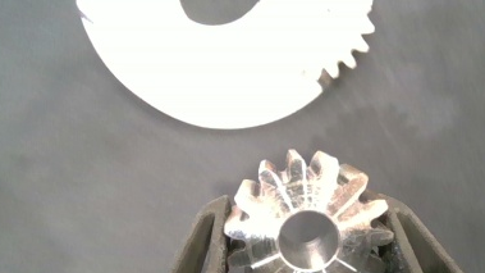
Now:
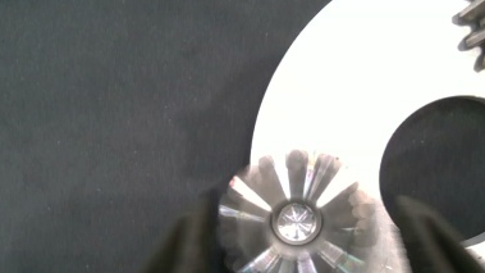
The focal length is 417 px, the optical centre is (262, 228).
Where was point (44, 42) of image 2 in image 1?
out of view
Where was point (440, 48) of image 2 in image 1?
out of view
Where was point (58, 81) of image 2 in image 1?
out of view
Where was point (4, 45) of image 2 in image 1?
out of view
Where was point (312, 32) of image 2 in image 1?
out of view
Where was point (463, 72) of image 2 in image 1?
out of view
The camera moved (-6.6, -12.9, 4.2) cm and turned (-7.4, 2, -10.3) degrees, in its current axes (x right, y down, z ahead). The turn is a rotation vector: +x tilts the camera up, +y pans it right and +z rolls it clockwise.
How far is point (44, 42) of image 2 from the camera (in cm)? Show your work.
Same point in image 1: out of view, so can't triangulate
Depth by eye: about 14.6 cm
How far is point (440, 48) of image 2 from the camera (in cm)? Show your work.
Same point in image 1: out of view, so can't triangulate
Depth by eye: about 12.7 cm
